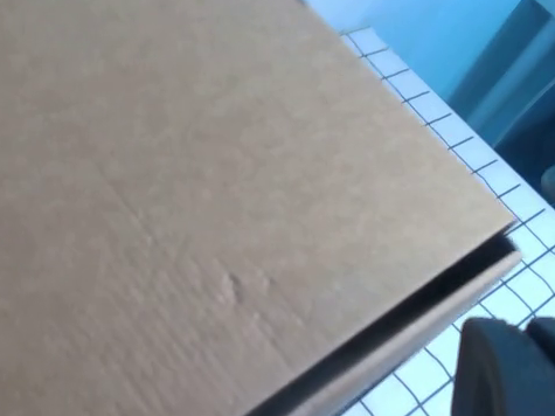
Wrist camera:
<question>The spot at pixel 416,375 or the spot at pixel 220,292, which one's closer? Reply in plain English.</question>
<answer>Measured from the camera, the closer of the spot at pixel 220,292 and the spot at pixel 416,375 is the spot at pixel 220,292.</answer>
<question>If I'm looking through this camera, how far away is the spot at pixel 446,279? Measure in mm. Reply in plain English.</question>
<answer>The distance between the lens and the spot at pixel 446,279 is 284mm.</answer>
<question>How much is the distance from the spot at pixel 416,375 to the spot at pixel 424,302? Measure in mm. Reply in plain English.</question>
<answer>A straight line from the spot at pixel 416,375 to the spot at pixel 424,302 would be 352mm long.</answer>
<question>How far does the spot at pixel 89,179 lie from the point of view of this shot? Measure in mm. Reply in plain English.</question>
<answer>The estimated depth of the spot at pixel 89,179 from the camera is 243mm.</answer>
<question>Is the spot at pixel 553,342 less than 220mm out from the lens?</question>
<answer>Yes.</answer>
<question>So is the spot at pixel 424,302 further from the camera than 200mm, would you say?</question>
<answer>Yes.</answer>
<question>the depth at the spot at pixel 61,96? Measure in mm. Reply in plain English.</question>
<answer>The estimated depth of the spot at pixel 61,96 from the camera is 260mm.</answer>
